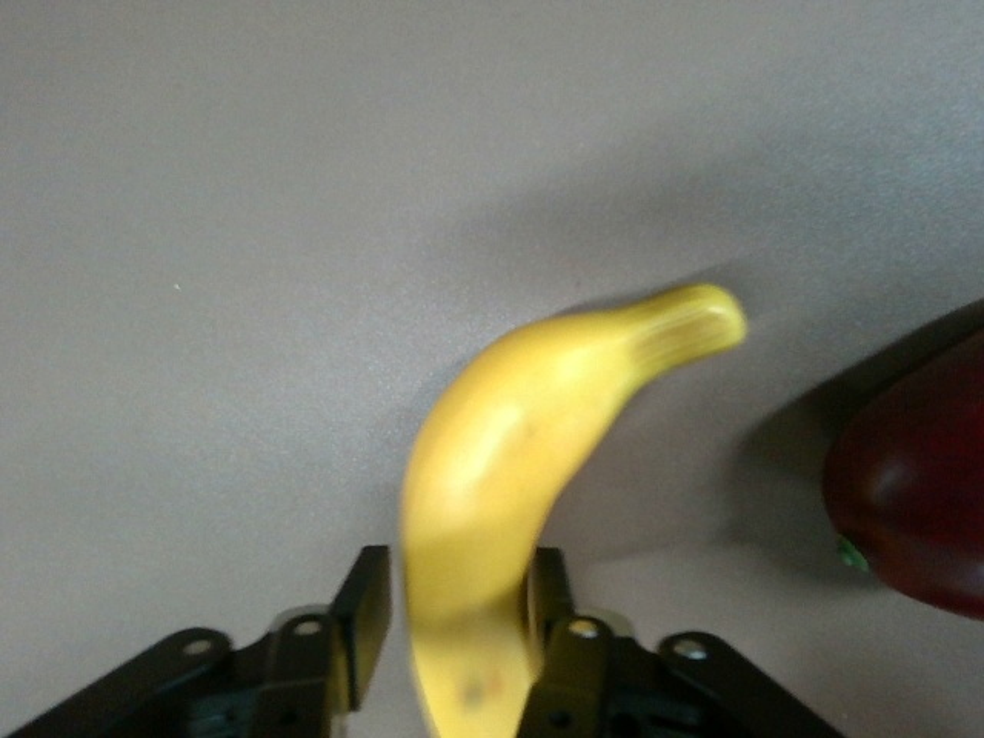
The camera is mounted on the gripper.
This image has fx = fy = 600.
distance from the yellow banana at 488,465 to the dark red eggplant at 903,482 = 3.6 inches
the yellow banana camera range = 5.8 inches
